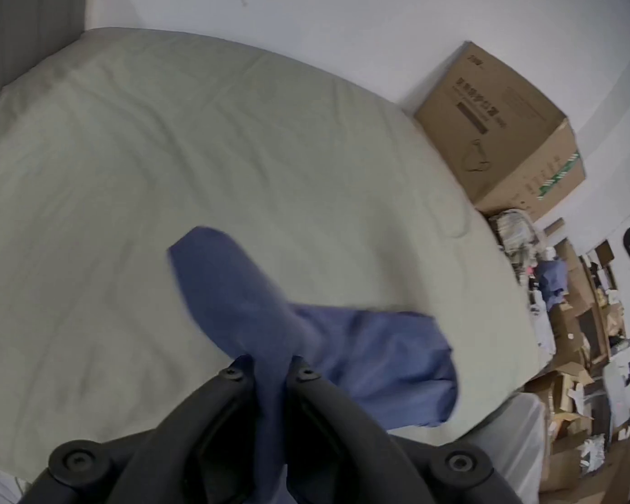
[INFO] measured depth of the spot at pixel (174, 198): 29 cm
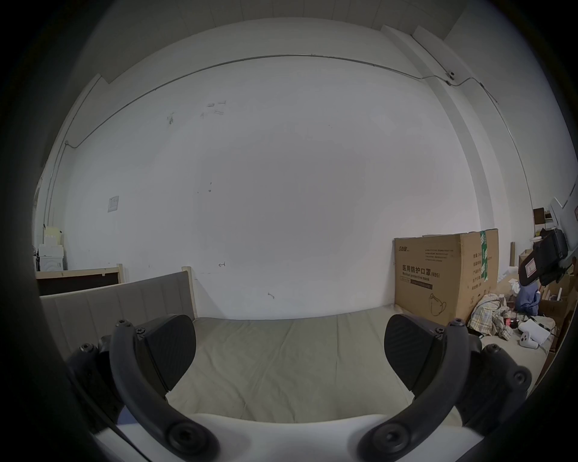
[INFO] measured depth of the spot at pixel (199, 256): 113 cm
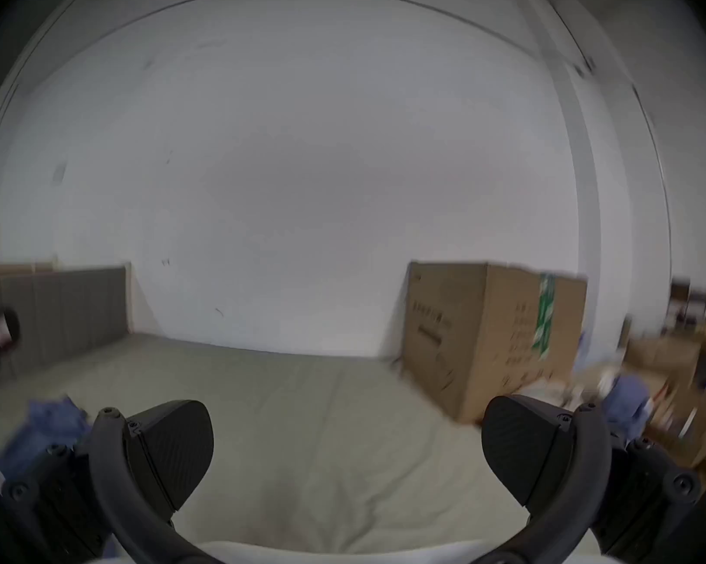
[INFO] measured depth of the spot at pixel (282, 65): 103 cm
